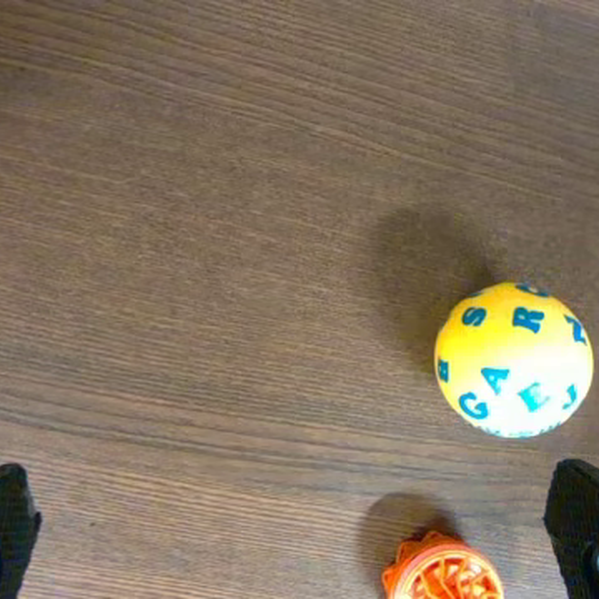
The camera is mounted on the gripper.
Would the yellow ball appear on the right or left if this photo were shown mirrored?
left
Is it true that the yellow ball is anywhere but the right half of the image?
no
